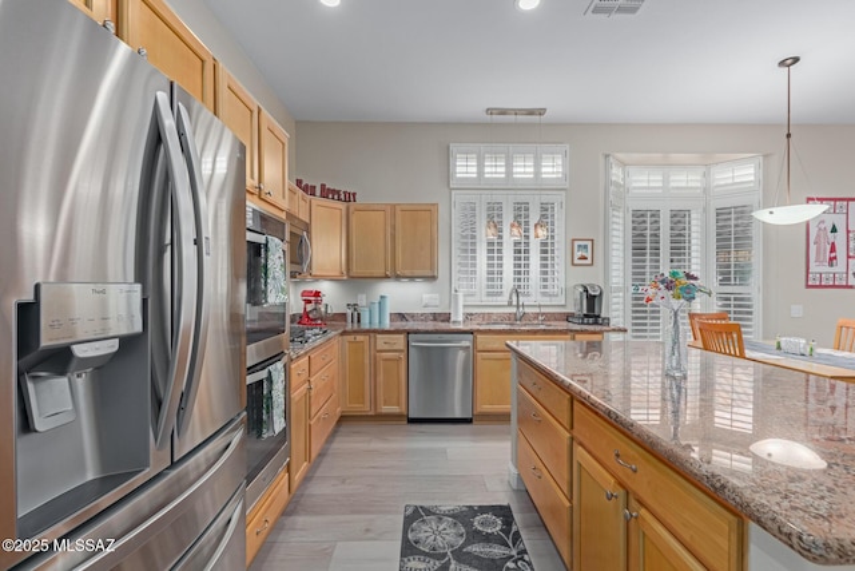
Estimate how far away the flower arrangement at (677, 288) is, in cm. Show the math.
Opposite edges: (632, 286), (712, 293)
Physical size ≈ 31.5 cm
Size in the image = √((712 − 632)² + (293 − 286)²) = 80 px
Focal length ≈ 410 px
Depth = focal length × physical size / size in the image = 410 × 31.5 / 80 = 161.4 cm
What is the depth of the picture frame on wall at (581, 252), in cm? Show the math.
Opposite edges: (582, 238), (582, 266)
Physical size ≈ 31.4 cm
Size in the image = 266 − 238 = 28 px
Depth = focal length × physical size / size in the image = 410 × 31.4 / 28 = 459.8 cm
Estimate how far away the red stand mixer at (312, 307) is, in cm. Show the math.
Opposite edges: (311, 288), (311, 326)
Physical size ≈ 37.9 cm
Size in the image = 326 − 288 = 38 px
Depth = focal length × physical size / size in the image = 410 × 37.9 / 38 = 408.9 cm
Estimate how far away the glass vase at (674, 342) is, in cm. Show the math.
Opposite edges: (675, 306), (675, 378)
Physical size ≈ 28.4 cm
Size in the image = 378 − 306 = 72 px
Depth = focal length × physical size / size in the image = 410 × 28.4 / 72 = 161.7 cm
